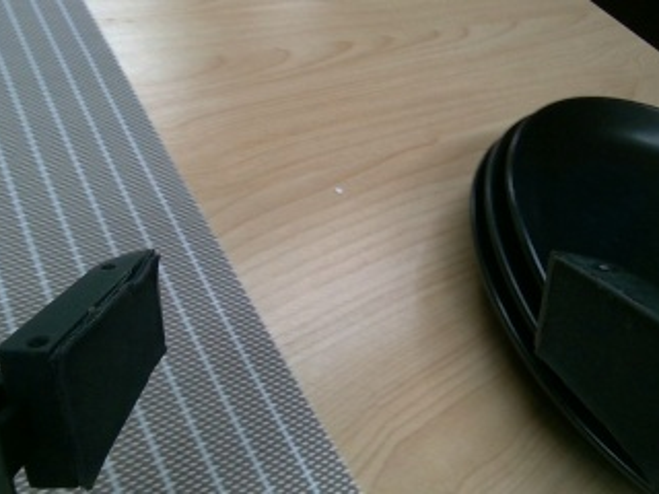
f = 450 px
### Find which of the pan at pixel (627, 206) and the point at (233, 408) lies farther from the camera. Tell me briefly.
The pan at pixel (627, 206), I'd say.

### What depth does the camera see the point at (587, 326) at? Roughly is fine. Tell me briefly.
Its depth is about 3 inches.

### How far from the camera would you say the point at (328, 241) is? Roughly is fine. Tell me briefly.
Depth: 8 inches.

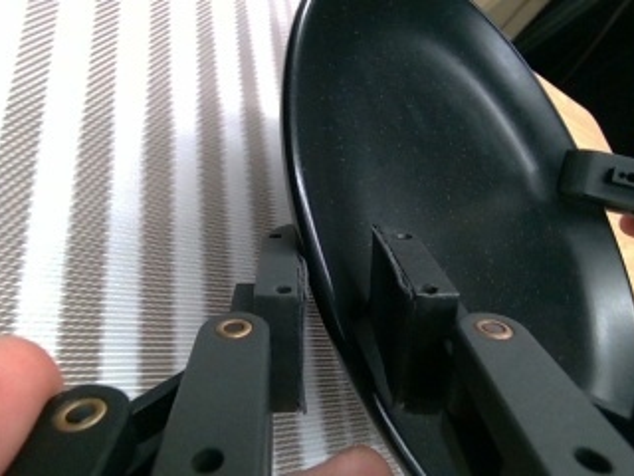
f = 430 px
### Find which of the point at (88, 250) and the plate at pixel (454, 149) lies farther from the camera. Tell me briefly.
The plate at pixel (454, 149), I'd say.

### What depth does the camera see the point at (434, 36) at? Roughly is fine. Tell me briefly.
Its depth is about 8 inches.

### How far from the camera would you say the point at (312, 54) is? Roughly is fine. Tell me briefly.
Depth: 5 inches.

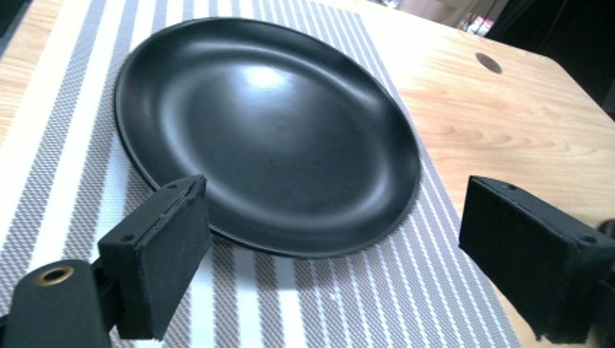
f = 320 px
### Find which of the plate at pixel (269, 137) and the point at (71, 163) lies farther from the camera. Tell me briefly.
The plate at pixel (269, 137), I'd say.

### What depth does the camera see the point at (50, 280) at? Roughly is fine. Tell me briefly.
Its depth is about 2 inches.

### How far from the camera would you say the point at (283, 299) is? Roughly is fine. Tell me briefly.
Depth: 7 inches.

